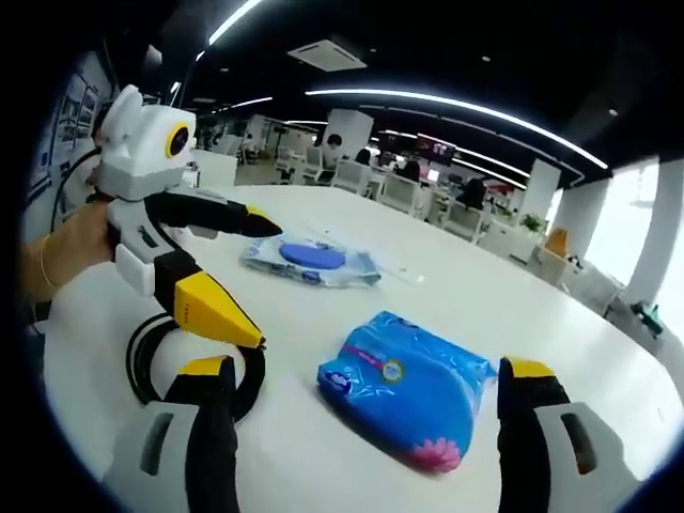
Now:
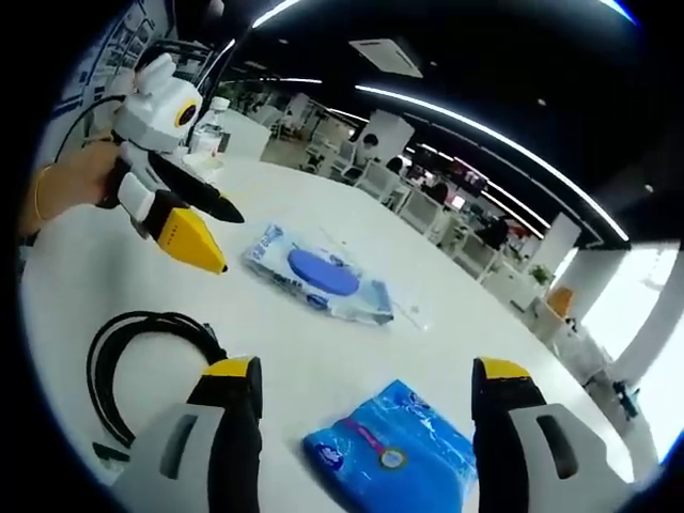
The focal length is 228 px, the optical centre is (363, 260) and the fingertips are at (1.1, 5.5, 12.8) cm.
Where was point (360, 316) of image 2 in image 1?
[352, 282]
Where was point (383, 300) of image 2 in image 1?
[368, 265]
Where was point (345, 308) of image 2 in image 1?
[337, 278]
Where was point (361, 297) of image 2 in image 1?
[349, 267]
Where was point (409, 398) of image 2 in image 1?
[397, 320]
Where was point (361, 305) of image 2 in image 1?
[350, 273]
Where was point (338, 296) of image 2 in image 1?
[328, 270]
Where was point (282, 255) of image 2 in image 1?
[274, 250]
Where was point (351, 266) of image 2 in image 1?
[335, 247]
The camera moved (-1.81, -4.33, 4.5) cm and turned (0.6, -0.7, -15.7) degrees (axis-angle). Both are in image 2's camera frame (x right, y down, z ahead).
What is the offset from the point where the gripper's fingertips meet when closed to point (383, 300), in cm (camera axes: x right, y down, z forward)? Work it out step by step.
Same point in image 1: (368, 265)
Lens distortion: small
With the camera's turn undone = (368, 265) rotated by (-0.6, 0.7, 15.7) degrees = (369, 269)
Disparity in y = 269 - 300 = -31 px
Pixels from centre = 269 - 260 = 9 px
Depth = (focal length * move down - pixels from centre * move ahead) / disparity = (228 * (-4.33) - 9 * 4.5) / (-31) = (-987.24 - 40.5) / (-31) = -1027.74 / (-31) = 33.2 cm
Right of the camera ≈ 2.9 cm
Down from the camera ≈ 6.0 cm
Offset = (right, down, depth) - fingertips = (2.9, 6.0, 33.2) - (1.1, 5.5, 12.8) = (1.8, 0.5, 20.4) cm
If I closed now, would that point be between the fingertips? no
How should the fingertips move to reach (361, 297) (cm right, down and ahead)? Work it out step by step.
Same point in image 1: (349, 267)
Lens distortion: small
With the camera's turn undone = (349, 267) rotated by (-0.6, 0.7, 15.7) degrees = (350, 266)
Disparity in y = 266 - 297 = -31 px
Pixels from centre = 266 - 260 = 6 px
Depth = (focal length * move down - pixels from centre * move ahead) / disparity = (228 * (-4.33) - 6 * 4.5) / (-31) = (-987.24 - 27) / (-31) = -1014.24 / (-31) = 32.7 cm
Right of the camera = (x - centre x) * depth / focal length = (361 - 363) * 32.7 / 228 = -0.3 cm
Down from the camera = (y - centre y) * depth / focal length = (297 - 260) * 32.7 / 228 = 5.3 cm
Offset = (right, down, depth) - fingertips = (-0.3, 5.3, 32.7) - (1.1, 5.5, 12.8) = (-1.4, -0.2, 19.9) cm
If I closed now, would that point be between the fingertips? no
